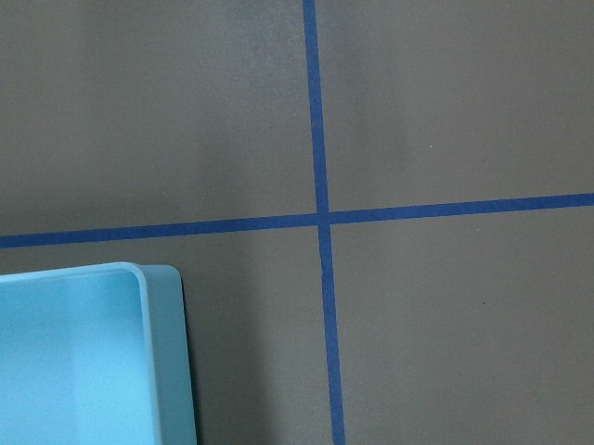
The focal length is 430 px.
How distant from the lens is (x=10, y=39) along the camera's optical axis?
0.365 metres

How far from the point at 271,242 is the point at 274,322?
67mm

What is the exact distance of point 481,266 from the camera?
35.9 cm

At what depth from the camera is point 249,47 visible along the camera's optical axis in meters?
0.363

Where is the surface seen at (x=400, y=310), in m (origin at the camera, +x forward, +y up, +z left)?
(0.358, -0.075, -0.086)

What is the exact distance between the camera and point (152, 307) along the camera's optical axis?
0.880 ft

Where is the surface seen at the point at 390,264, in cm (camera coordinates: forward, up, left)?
(35.9, -3.7, -7.8)

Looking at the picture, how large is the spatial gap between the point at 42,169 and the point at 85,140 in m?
0.044

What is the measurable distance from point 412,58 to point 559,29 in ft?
0.419

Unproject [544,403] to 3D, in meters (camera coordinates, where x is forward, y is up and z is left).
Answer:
(0.356, -0.153, -0.207)

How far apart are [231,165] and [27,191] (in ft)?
0.573

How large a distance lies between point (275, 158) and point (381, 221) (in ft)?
0.343

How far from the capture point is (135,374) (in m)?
0.354

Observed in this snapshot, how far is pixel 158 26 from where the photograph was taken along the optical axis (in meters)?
0.364

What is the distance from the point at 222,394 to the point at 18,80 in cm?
31.9

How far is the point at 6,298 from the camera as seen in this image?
35.7cm

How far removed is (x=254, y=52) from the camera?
363mm

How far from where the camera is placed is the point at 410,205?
0.360 metres
